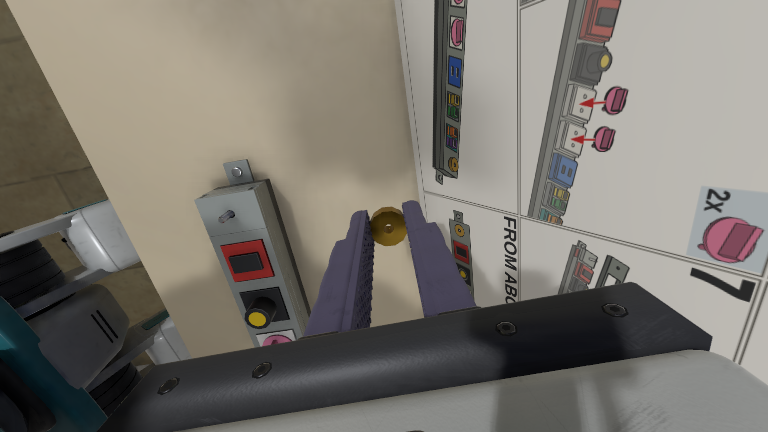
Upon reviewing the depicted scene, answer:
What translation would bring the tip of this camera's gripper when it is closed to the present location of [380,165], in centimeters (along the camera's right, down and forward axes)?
(-0.6, -5.3, 8.3)

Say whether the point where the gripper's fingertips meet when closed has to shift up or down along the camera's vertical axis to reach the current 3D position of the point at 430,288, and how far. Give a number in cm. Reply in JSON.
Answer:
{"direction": "down", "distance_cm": 2.2}

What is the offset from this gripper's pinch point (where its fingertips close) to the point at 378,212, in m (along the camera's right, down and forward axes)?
(-0.006, -0.006, -0.010)

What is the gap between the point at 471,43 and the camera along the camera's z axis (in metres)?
0.190

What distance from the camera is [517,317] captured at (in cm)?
7.0

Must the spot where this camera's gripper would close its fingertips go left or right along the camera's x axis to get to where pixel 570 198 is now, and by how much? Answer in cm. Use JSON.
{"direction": "right", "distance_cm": 10.2}

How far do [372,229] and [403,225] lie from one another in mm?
21

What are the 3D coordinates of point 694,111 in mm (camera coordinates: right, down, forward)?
(120, -40, 114)

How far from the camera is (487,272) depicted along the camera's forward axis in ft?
0.804

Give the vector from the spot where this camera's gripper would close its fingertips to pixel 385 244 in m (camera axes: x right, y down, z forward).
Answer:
(-0.002, 0.016, -0.005)

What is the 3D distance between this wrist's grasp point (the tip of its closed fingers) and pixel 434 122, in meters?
0.096

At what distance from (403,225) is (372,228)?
2.1 cm

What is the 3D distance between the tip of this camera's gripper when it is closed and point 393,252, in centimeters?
12.2

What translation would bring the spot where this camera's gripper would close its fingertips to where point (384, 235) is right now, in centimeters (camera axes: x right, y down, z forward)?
(-0.2, 0.9, -0.8)

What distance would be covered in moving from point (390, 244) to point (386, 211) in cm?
2.4

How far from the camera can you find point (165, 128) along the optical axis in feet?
0.907

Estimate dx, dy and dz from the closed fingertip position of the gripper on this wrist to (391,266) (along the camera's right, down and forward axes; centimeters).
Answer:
(0.6, 5.2, 12.3)

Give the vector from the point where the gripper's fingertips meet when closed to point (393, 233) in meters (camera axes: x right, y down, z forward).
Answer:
(0.004, 0.008, -0.008)

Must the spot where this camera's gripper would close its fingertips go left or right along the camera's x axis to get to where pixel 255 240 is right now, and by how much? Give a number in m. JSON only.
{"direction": "left", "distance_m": 0.120}

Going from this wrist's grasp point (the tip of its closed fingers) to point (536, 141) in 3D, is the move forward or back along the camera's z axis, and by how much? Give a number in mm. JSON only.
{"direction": "back", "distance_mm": 35}
